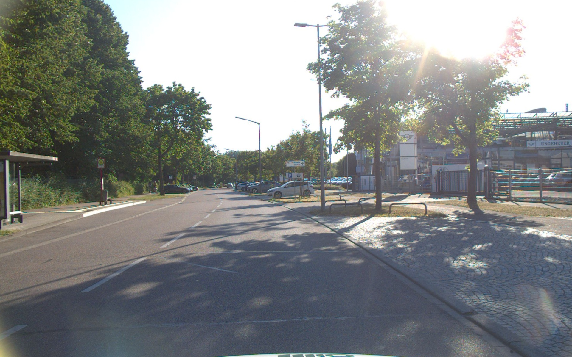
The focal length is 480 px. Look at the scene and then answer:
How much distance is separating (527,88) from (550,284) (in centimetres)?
1749

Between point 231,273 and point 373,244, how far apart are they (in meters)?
4.71

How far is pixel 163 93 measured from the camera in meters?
60.0

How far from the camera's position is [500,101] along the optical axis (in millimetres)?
22718

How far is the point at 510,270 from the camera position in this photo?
755 centimetres

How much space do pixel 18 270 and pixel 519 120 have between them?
6422 centimetres

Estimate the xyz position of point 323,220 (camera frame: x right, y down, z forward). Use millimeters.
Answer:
(1288, 1678, 19066)

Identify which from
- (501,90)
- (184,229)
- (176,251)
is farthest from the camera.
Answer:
(501,90)

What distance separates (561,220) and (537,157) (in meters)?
52.1

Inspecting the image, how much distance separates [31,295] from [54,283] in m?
0.86

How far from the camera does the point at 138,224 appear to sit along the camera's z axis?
1902 centimetres

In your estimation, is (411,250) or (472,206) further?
(472,206)

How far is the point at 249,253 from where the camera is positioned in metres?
10.2

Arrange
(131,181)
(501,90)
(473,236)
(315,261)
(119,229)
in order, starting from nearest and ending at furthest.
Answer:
(315,261)
(473,236)
(119,229)
(501,90)
(131,181)

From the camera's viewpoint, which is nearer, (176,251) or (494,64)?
(176,251)

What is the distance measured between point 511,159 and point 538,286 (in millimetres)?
60478

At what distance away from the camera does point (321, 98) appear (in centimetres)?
2331

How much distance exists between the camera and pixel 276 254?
10.00 metres

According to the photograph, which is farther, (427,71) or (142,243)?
(427,71)

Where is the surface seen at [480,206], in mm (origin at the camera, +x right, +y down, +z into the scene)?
(8581, 1334, 21785)

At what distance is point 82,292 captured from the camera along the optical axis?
264 inches

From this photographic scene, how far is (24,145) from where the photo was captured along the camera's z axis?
23.5 metres

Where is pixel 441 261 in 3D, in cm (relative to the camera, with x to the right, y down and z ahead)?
(271, 148, 867)
